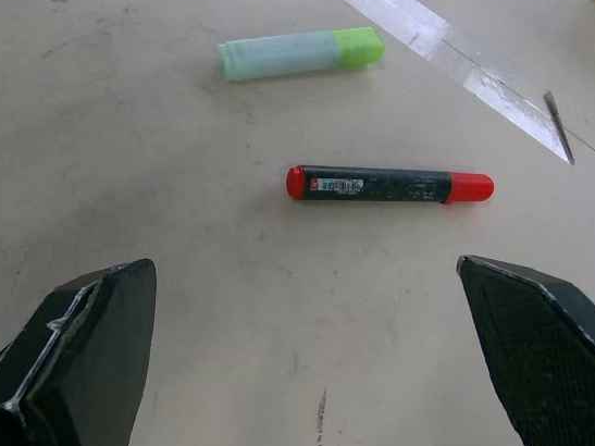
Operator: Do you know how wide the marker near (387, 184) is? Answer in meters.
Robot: My estimate is 0.015 m.
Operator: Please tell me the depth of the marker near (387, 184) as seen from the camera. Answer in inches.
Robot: The marker near (387, 184) sits about 8.1 in away.
